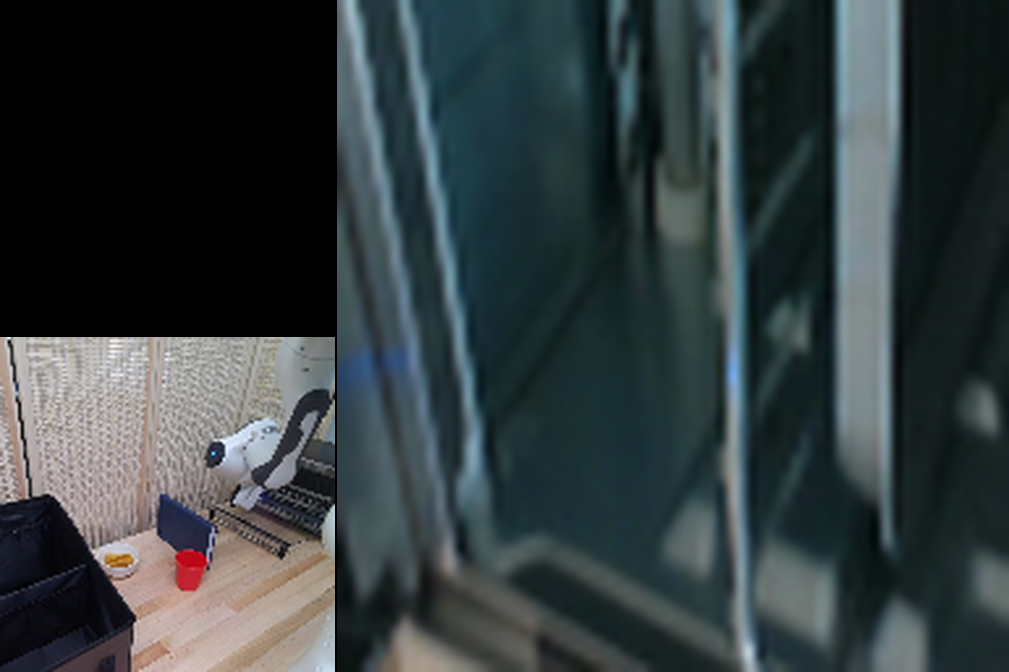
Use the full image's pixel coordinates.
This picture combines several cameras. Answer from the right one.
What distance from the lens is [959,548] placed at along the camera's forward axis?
23.0cm

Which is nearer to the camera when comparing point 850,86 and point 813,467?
point 850,86

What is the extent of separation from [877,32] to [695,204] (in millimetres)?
122

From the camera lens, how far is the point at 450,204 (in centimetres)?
23.0

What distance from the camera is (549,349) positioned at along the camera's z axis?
268 millimetres

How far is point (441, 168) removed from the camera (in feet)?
0.739

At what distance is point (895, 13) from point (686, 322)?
4.65 inches

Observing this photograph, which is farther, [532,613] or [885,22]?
[532,613]

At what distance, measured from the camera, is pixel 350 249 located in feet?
0.671

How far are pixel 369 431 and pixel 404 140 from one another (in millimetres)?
44

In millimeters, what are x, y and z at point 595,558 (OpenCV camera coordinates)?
(-16, 35, 237)

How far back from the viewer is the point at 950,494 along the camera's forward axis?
0.778 feet

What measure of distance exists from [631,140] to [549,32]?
0.040m

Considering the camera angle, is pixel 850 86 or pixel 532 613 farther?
pixel 532 613

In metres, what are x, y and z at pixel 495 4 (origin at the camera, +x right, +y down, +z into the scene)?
(-0.037, -0.052, 0.234)

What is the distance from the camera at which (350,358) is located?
0.212 meters

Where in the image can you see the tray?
(731, 177)

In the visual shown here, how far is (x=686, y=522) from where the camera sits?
240mm
